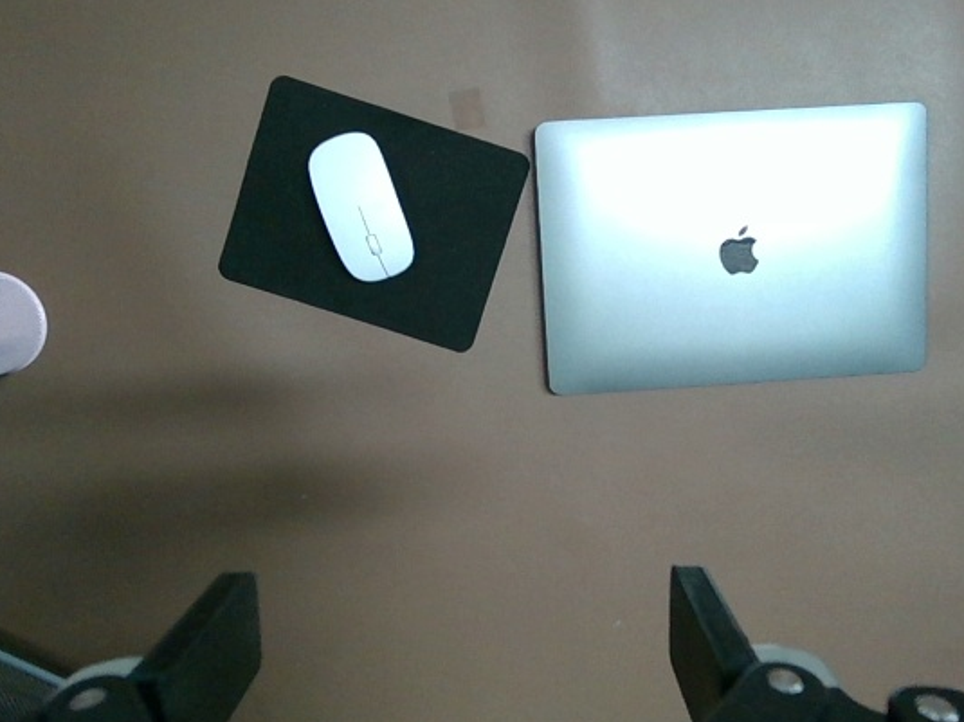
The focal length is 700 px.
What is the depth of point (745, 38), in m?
0.531
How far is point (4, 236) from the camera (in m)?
0.538
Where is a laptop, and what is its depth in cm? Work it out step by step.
Position in the image: (725, 249)
Edge pixels: (540, 258), (925, 238)
Size in the image = sqrt((925 - 540)^2 + (258 - 238)^2) = 386 px
Real size: about 30.3 cm
Distance from the camera = focal length * real size / size in the image = 700 * 30.3 / 386 = 54.9 cm
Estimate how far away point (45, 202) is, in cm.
53.6
